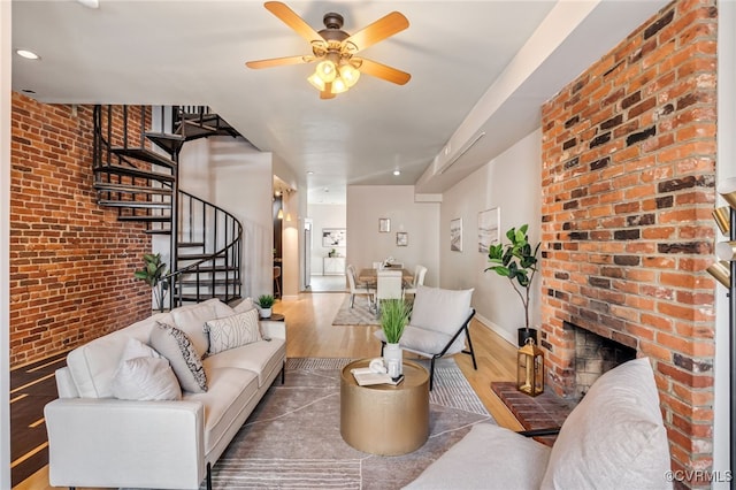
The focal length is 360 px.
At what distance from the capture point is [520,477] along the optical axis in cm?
139

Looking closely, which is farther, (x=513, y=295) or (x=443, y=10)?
(x=513, y=295)

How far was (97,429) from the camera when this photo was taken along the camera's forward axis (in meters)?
1.72

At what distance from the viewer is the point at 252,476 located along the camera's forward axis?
2041 millimetres

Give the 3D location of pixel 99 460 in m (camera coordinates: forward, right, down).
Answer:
(1.73, -1.28, 1.03)

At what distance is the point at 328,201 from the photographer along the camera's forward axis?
12727mm

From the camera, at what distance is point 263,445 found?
234 cm

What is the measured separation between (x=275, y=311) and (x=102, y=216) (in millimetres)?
3176

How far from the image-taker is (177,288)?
556 centimetres

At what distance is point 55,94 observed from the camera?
11.7 ft

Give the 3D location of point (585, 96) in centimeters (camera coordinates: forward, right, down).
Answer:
(251, 150, -103)

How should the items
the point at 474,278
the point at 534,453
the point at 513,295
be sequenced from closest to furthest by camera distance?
1. the point at 534,453
2. the point at 513,295
3. the point at 474,278

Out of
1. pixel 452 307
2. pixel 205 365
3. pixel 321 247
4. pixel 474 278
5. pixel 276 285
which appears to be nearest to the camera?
pixel 205 365

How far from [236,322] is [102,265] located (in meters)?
2.81

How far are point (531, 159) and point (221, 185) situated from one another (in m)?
4.50

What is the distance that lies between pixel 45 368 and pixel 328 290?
644cm

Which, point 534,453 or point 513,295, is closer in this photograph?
point 534,453

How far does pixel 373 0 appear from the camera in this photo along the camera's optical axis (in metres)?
2.11

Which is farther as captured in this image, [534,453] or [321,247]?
[321,247]

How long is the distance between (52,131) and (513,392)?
5332mm

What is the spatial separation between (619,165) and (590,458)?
5.92ft

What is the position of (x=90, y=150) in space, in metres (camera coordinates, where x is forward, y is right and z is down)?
(4.46, -3.40, -1.16)

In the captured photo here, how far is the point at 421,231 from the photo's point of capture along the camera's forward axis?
29.5ft
